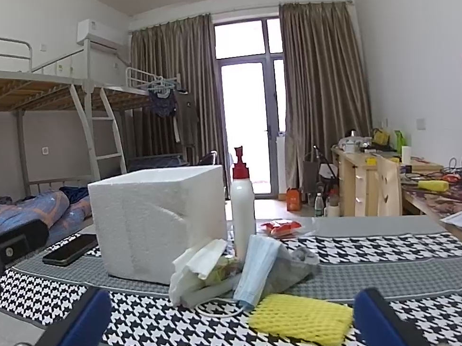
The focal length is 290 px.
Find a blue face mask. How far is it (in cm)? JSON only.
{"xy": [261, 249], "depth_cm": 36.1}
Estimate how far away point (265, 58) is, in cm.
358.0
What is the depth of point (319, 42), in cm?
320.3
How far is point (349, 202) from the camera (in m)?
2.50
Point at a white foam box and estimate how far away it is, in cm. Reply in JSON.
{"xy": [150, 214], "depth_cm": 38.6}
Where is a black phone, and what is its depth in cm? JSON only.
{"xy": [74, 249], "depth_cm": 55.2}
